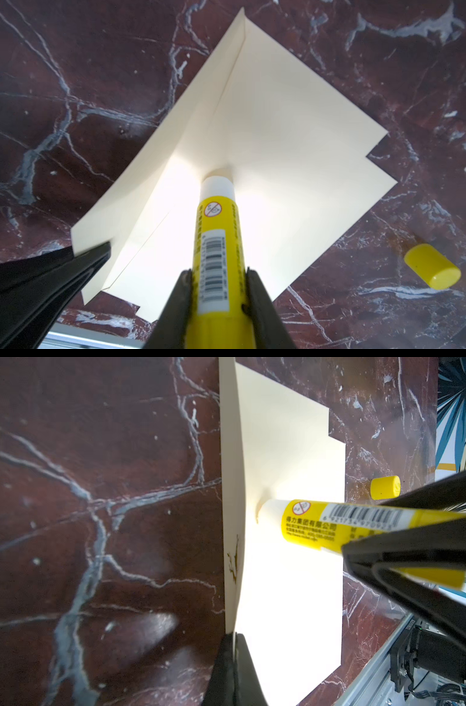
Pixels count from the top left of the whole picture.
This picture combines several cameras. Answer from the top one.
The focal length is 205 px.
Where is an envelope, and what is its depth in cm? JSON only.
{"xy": [278, 126], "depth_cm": 12.9}
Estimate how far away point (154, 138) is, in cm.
12.6
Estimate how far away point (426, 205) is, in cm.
16.7
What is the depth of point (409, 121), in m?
0.14
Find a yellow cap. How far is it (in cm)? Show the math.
Pixel: (432, 267)
Opposite edges: (421, 278), (443, 255)
Apparent size = √((443 - 421)² + (278 - 255)²) = 32 px
Actual size ≈ 2.5 cm
Depth = focal length × actual size / apparent size = 205 × 2.5 / 32 = 16.0 cm
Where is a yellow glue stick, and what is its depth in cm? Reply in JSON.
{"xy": [217, 231], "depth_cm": 9.8}
